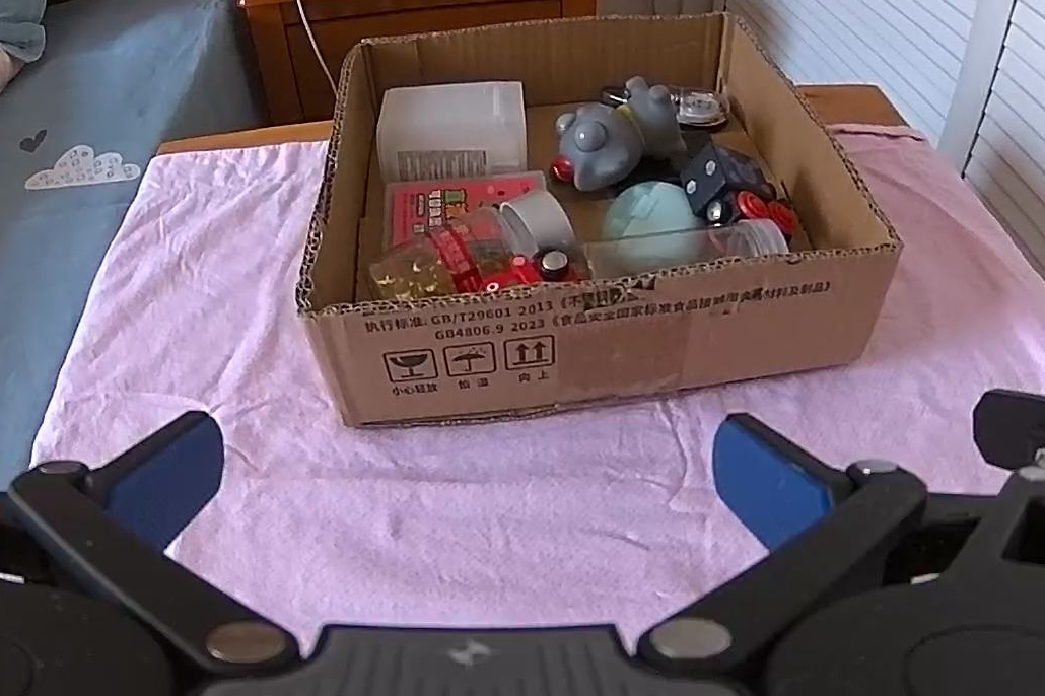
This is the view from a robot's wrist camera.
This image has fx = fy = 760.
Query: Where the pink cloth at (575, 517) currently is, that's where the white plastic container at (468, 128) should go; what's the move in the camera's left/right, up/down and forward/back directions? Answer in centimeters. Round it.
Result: right 4 cm, down 17 cm, back 12 cm
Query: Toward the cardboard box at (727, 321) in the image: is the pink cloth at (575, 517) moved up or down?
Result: up
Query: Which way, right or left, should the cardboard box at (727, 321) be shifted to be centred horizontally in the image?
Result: left
